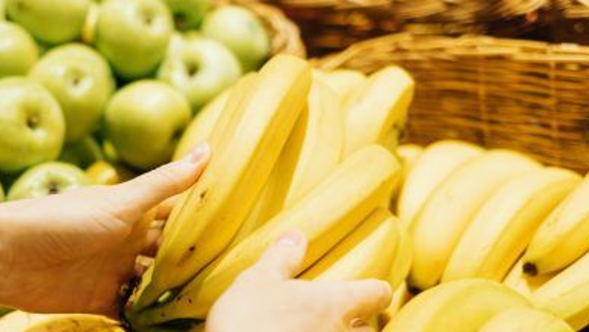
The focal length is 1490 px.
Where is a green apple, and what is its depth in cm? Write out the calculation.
Pixel: (77, 86)
Edges: (63, 45), (91, 132)
Size in pixels = √((91 − 63)² + (132 − 45)²) = 91 px
Real size ≈ 6.7 cm
Distance from the camera = focal length × real size / size in pixels = 1490 × 6.7 / 91 = 109.7 cm
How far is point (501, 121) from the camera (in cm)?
108.2
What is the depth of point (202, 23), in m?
1.239
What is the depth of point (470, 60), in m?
1.083
